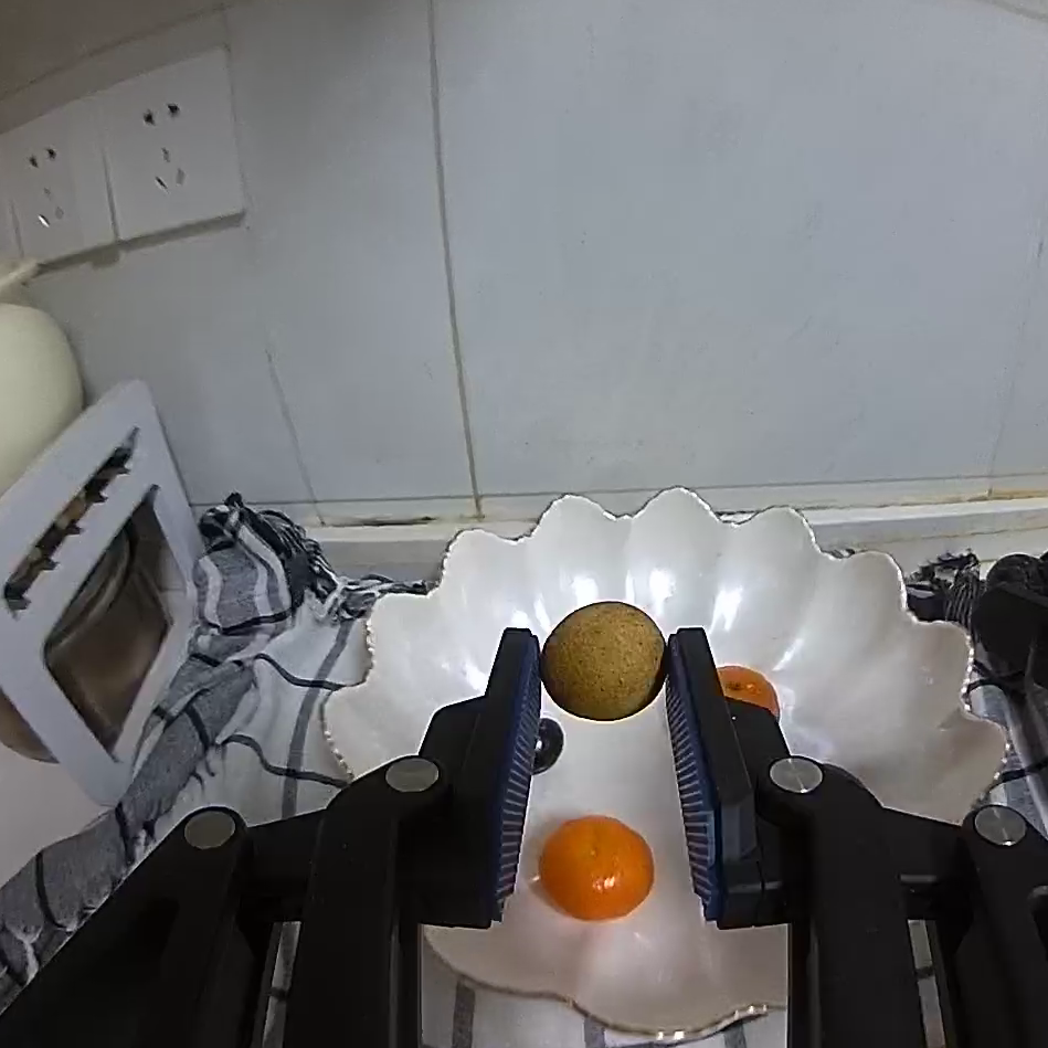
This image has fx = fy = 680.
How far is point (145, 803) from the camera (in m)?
0.25
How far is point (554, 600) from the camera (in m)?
0.36
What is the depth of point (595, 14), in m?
0.26
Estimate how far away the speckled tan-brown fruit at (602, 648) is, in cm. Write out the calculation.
Physical size ≈ 2.1 cm
Opposite edges: (602, 602), (602, 719)
Size in pixels = 719 − 602 = 117 px
Distance from the camera = focal length × physical size / size in pixels = 680 × 2.1 / 117 = 12.2 cm
